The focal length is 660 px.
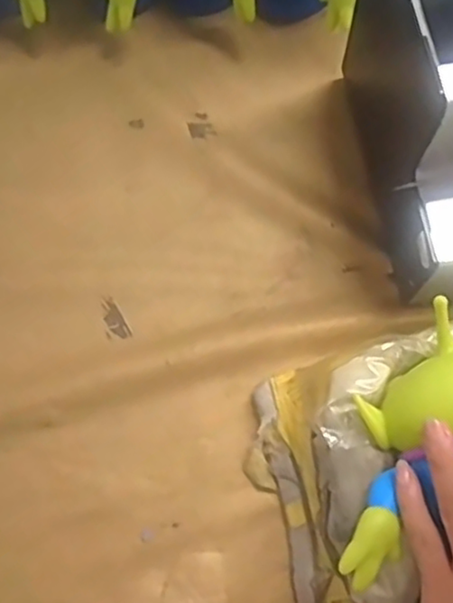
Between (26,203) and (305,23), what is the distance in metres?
0.245

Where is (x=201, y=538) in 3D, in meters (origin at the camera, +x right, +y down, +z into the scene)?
(-0.014, 0.139, 0.383)

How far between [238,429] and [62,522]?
0.376 feet

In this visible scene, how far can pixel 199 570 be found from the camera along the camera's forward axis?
37.9 centimetres

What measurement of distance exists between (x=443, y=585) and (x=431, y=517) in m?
0.030

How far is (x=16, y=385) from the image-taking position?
0.409 m

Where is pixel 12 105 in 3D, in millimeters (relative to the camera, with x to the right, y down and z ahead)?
(-152, -140, 477)

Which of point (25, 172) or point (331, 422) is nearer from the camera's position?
point (331, 422)

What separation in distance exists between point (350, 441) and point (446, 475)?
54 mm

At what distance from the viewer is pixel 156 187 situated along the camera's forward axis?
1.480 ft

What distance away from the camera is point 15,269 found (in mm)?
435

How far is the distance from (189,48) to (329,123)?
121 millimetres

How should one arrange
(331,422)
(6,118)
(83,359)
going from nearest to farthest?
(331,422)
(83,359)
(6,118)

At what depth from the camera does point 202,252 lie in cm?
43.6

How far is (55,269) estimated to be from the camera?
436mm

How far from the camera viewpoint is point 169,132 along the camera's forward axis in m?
0.466

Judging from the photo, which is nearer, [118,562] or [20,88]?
[118,562]

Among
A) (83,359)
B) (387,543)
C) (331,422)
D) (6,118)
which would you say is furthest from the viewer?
(6,118)

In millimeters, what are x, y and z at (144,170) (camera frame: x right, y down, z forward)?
(-56, -90, 456)

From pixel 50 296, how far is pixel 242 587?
0.214 meters

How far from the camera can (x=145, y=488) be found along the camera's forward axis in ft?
1.281

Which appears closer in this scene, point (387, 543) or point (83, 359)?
point (387, 543)

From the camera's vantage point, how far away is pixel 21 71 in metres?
0.490
